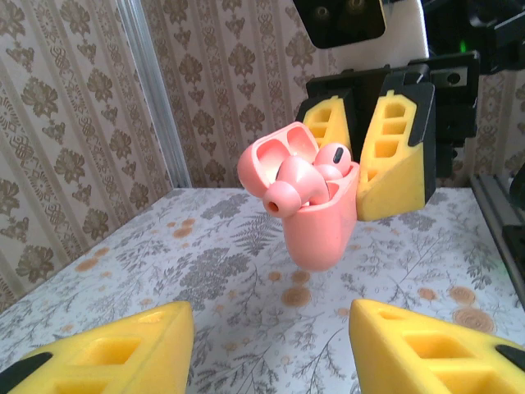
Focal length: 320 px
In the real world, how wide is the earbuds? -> 2 cm
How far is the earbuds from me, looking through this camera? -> 10 cm
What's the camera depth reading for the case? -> 11 cm
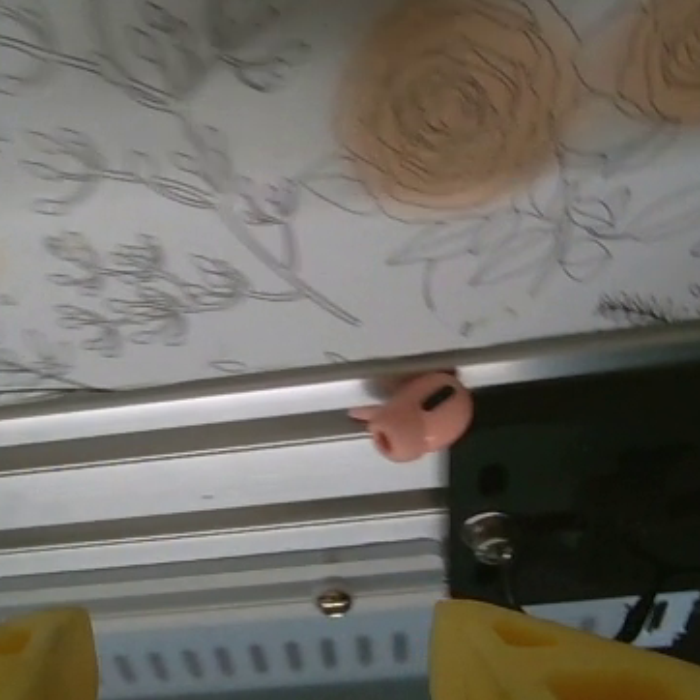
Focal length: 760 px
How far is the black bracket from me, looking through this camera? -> 18 cm
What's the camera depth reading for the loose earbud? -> 16 cm
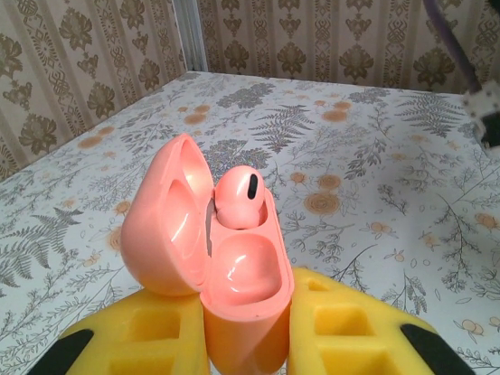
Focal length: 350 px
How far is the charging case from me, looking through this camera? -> 8 cm
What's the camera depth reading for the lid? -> 7 cm
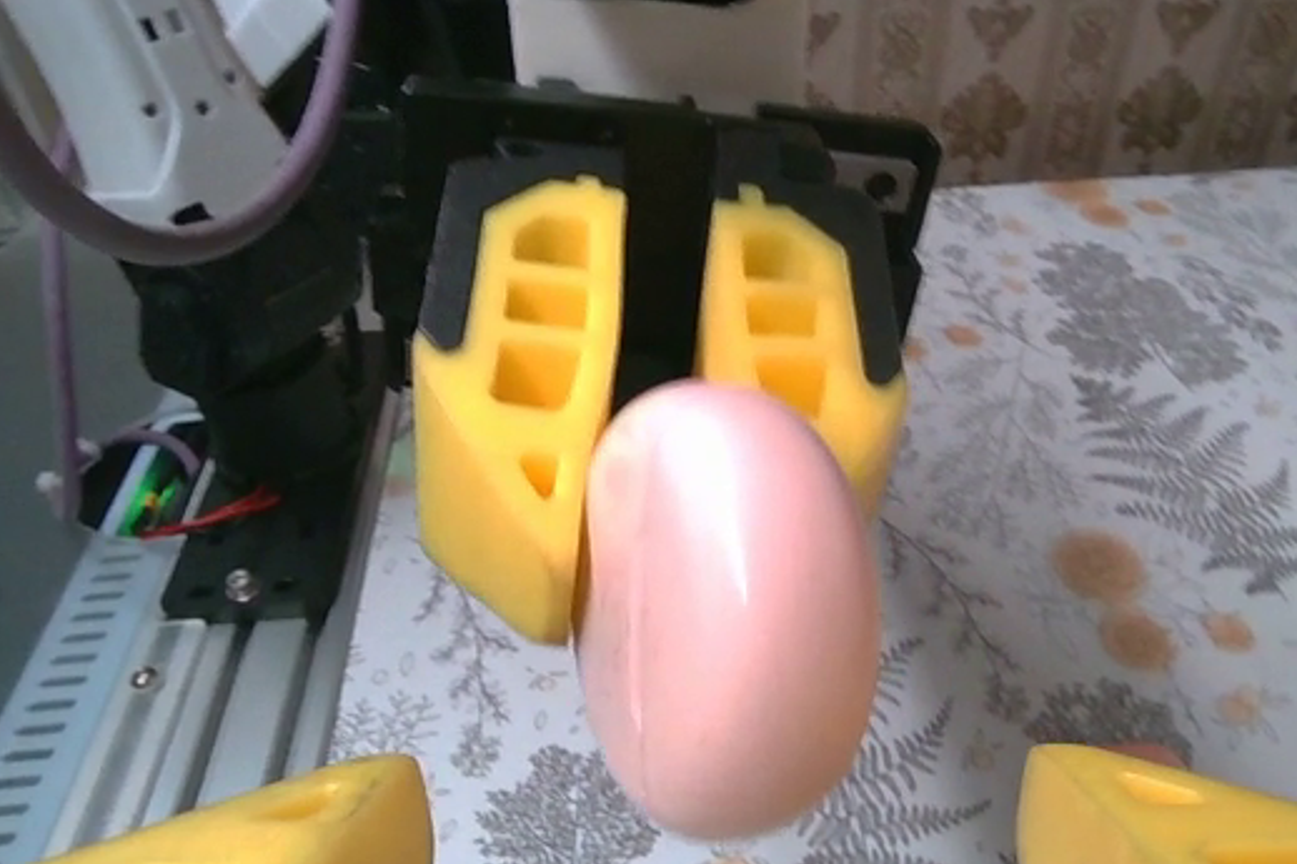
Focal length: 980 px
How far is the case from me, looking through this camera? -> 9 cm
